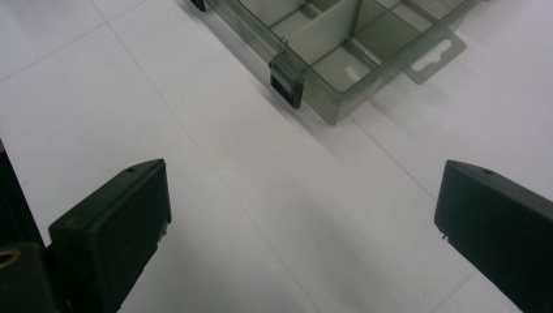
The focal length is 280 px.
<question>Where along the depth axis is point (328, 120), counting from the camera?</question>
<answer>It's 18.3 centimeters away.</answer>
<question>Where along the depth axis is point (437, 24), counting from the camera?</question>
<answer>It's 16.0 centimeters away.</answer>
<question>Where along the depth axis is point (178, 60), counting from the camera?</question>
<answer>It's 21.6 centimeters away.</answer>
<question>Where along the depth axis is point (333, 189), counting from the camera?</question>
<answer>It's 17.3 centimeters away.</answer>
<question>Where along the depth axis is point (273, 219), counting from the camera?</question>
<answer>It's 16.9 centimeters away.</answer>
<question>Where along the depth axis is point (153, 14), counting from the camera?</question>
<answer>It's 23.4 centimeters away.</answer>
